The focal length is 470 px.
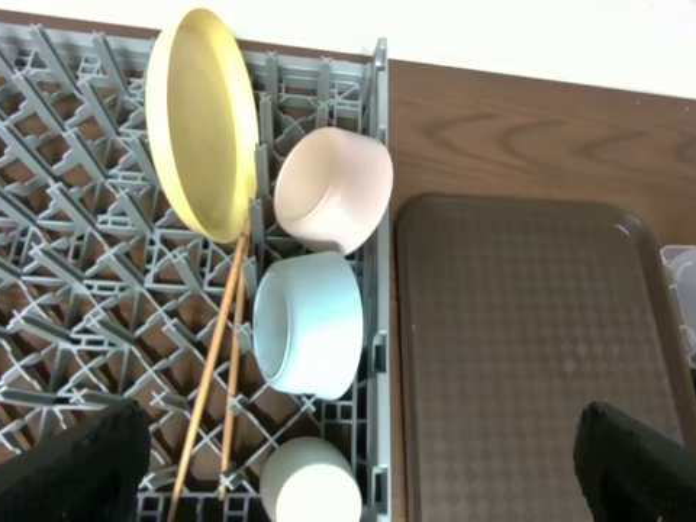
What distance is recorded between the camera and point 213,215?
0.401 m

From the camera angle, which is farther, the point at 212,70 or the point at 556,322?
the point at 556,322

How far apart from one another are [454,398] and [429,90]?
362 millimetres

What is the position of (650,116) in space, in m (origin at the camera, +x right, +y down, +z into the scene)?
(0.396, -0.189, 0.605)

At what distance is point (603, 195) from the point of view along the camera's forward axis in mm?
552

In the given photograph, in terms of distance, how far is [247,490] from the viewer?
0.387 m

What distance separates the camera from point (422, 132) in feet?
1.802

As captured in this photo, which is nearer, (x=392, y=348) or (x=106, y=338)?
(x=106, y=338)

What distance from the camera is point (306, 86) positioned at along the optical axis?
1.610 feet

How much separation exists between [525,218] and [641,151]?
7.97 inches

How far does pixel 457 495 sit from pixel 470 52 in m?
0.493

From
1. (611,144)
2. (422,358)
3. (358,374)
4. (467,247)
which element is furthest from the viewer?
(611,144)

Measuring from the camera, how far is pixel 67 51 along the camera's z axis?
0.479 m

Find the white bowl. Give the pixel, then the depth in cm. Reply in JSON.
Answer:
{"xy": [329, 189], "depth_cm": 37.4}

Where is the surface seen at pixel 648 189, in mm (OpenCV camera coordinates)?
(366, -87, 563)

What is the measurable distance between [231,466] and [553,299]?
1.161 ft

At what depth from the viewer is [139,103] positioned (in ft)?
1.625

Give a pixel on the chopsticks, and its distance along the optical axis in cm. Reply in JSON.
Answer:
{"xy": [234, 363], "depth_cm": 40.4}

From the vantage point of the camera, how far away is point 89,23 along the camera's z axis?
54.5cm
